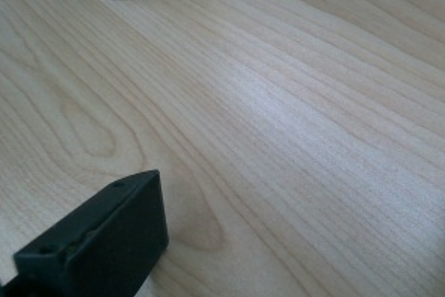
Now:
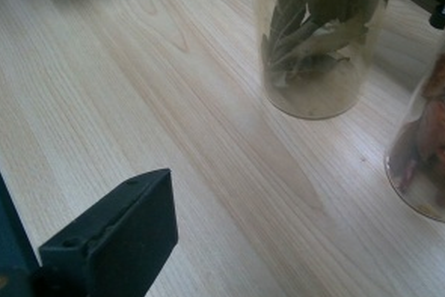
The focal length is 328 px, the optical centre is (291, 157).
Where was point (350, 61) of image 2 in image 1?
out of view
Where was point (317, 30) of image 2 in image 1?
out of view
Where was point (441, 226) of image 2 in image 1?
[116, 3]
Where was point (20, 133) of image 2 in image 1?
out of view
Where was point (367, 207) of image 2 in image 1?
out of view
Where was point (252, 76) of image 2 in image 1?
out of view
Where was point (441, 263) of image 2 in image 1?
[105, 33]
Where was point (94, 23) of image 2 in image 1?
out of view
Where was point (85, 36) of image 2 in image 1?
out of view
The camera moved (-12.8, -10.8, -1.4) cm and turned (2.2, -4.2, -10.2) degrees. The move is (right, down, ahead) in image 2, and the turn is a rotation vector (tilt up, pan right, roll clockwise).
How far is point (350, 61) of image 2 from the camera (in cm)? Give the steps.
Match in image 1: out of view, so can't triangulate
Depth ≈ 16.3 cm
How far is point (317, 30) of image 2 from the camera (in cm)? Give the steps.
Match in image 1: out of view, so can't triangulate
Depth ≈ 14.7 cm
